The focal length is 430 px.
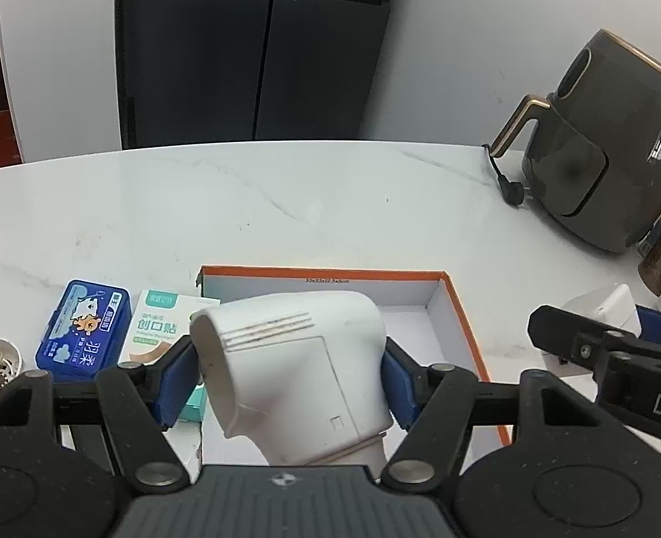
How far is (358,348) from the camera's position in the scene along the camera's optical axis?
122mm

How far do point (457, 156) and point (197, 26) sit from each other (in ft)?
2.84

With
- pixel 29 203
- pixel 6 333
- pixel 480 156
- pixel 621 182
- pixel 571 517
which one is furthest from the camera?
pixel 480 156

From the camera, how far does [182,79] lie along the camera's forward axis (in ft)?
3.83

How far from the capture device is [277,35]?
1170 millimetres

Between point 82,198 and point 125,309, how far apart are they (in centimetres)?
19.8

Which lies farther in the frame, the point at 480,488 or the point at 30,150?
the point at 30,150

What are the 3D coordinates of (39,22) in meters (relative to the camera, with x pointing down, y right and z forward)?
(-0.662, -0.769, 0.816)

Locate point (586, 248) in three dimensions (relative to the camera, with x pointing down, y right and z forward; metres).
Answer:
(-0.028, 0.410, 0.598)

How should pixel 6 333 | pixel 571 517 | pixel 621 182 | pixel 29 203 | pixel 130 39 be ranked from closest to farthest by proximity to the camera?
pixel 571 517
pixel 6 333
pixel 29 203
pixel 621 182
pixel 130 39

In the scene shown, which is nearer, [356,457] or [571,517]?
[571,517]

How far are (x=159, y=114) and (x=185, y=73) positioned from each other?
0.545 ft

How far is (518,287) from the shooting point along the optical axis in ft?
1.63

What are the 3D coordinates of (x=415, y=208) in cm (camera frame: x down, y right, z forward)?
(-7.8, 11.2, 55.4)

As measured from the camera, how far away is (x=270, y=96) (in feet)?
4.37

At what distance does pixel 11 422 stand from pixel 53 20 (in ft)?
4.04

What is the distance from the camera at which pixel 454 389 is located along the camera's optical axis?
0.308 feet

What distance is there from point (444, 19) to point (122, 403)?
1.33 m

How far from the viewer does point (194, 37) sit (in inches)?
42.52

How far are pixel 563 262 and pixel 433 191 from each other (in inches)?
8.61

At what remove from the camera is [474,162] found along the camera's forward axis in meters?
0.69

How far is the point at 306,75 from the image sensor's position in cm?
131.4

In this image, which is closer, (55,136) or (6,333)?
(6,333)
